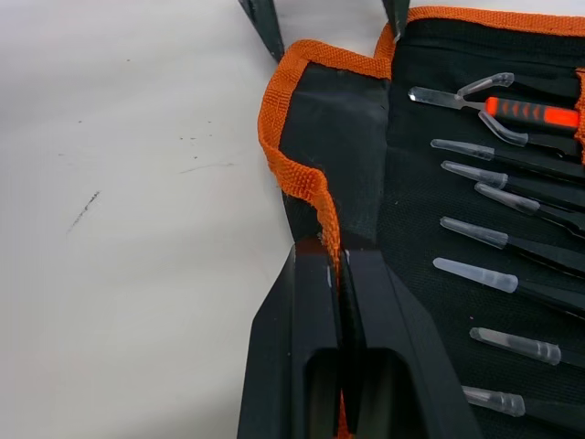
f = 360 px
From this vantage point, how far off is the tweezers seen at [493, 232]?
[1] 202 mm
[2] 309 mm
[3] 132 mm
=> 3
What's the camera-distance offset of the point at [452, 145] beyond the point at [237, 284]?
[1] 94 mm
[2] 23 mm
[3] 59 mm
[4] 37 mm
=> 2
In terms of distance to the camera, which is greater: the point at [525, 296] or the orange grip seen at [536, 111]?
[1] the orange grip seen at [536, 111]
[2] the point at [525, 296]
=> 1
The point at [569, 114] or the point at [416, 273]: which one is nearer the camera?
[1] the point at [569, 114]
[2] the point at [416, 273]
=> 2
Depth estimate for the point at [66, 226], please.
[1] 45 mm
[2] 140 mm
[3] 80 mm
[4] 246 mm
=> 2
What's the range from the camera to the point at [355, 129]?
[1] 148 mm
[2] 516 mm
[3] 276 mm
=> 1
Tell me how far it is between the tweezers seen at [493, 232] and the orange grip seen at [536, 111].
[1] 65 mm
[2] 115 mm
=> 1
